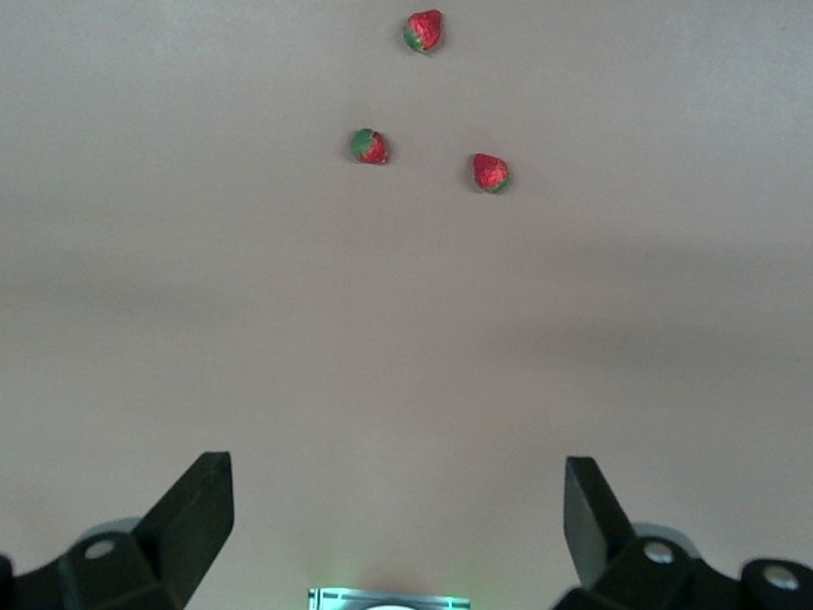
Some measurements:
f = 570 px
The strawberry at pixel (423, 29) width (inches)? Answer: 1.3 inches.
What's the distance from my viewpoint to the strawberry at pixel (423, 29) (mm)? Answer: 483 millimeters.
